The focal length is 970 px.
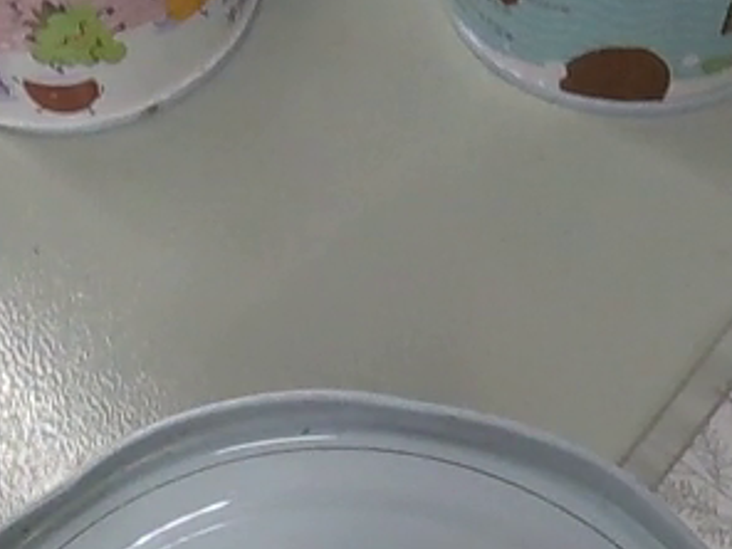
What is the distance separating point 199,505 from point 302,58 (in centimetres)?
13.9

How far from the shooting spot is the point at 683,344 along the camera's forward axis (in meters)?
0.159

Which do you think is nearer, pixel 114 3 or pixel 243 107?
pixel 114 3

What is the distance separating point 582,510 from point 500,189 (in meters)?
0.110

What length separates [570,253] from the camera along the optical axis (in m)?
0.170

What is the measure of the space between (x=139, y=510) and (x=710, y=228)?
0.416 ft

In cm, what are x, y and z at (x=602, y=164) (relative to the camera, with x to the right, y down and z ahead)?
(4.3, -2.0, 17.8)

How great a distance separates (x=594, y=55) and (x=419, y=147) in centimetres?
3.5

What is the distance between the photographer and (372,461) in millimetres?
73

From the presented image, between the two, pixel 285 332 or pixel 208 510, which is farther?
pixel 285 332

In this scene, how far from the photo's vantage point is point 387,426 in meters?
0.074

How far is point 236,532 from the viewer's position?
0.233 feet

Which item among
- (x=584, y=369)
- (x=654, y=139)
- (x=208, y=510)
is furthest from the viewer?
(x=654, y=139)

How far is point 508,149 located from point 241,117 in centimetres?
5.2

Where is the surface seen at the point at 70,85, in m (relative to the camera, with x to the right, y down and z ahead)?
(-0.055, -0.035, 0.181)

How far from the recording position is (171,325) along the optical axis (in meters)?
0.169

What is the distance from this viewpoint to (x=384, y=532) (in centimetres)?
7.2

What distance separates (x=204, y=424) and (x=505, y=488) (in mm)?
24

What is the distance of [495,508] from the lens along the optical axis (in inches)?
2.85

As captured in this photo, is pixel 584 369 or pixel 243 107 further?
pixel 243 107

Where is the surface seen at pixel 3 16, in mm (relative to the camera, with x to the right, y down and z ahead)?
(-62, -44, 164)

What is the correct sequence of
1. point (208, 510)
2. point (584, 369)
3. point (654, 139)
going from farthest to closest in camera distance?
point (654, 139) > point (584, 369) > point (208, 510)

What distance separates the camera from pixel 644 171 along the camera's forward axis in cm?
17.6
